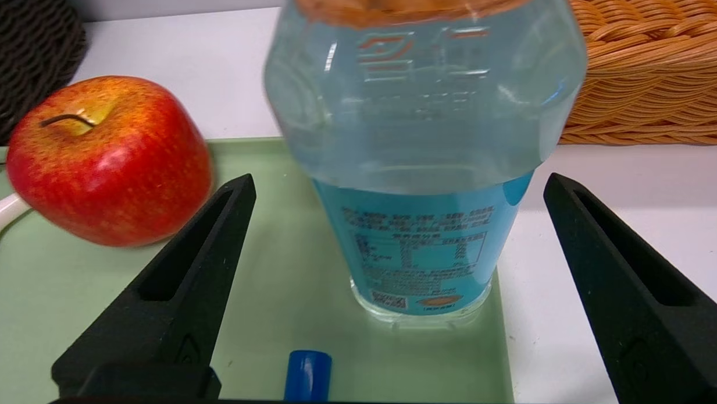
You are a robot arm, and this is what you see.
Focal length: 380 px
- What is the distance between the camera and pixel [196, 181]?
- It's 187 mm away.
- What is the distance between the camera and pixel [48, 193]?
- It's 150 mm away.
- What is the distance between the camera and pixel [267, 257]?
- It's 205 mm away.
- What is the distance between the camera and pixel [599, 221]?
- It's 100 mm away.
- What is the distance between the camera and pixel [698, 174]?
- It's 210 mm away.
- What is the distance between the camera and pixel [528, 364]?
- It's 161 mm away.
